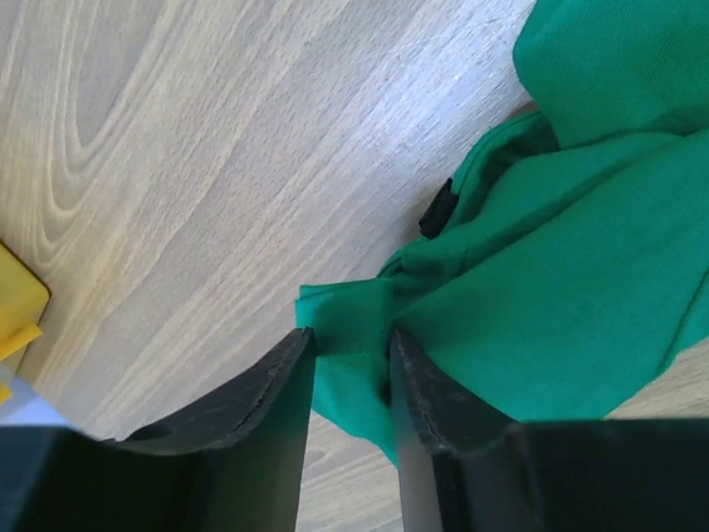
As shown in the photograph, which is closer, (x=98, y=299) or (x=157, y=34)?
(x=157, y=34)

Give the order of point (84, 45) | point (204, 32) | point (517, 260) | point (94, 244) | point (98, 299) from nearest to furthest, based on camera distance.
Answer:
point (517, 260) → point (204, 32) → point (84, 45) → point (94, 244) → point (98, 299)

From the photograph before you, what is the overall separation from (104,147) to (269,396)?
207 mm

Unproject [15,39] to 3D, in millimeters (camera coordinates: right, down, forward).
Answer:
(-159, -106, 238)

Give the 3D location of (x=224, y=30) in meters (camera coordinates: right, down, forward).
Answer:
(-0.048, -0.087, 0.186)

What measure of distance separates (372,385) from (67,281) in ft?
0.895

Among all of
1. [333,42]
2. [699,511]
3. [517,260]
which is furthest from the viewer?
[333,42]

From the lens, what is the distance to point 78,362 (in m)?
0.385

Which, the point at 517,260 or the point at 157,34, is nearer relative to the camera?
the point at 517,260

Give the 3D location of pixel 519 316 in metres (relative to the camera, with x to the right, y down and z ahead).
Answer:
(0.044, 0.013, 0.129)

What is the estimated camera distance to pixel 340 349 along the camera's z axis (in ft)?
0.463

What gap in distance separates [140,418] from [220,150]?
0.264m

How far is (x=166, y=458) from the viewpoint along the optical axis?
0.143ft

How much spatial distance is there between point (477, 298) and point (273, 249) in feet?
0.403

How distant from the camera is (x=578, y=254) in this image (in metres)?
0.116

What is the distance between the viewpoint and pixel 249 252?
0.782 ft

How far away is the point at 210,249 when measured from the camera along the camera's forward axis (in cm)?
25.0

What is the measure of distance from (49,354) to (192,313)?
0.649 ft

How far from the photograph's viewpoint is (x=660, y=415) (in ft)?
0.621

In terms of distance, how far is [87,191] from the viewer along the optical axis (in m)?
0.272

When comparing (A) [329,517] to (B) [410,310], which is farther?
(A) [329,517]

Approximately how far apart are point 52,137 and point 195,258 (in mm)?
98

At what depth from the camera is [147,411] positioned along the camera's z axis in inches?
14.76
